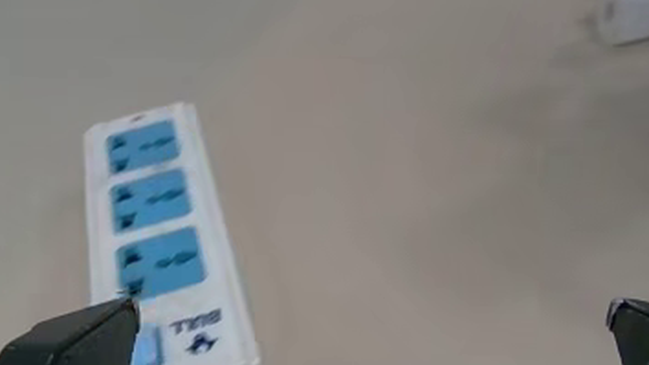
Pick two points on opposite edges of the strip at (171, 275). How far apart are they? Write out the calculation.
Actual size ~ 5.7 cm
Opposite edges: (93, 296), (235, 259)
Apparent size = sqrt((235 - 93)**2 + (296 - 259)**2) = 147 px
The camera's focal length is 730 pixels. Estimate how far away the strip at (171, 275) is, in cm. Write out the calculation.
Depth = focal length * actual size / apparent size = 730 * 5.7 / 147 = 28.3 cm
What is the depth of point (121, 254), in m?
0.295
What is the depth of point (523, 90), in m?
0.383
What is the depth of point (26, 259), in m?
0.350
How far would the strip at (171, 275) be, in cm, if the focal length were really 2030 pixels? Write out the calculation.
Depth = focal length * actual size / apparent size = 2030 * 5.7 / 147 = 78.7 cm
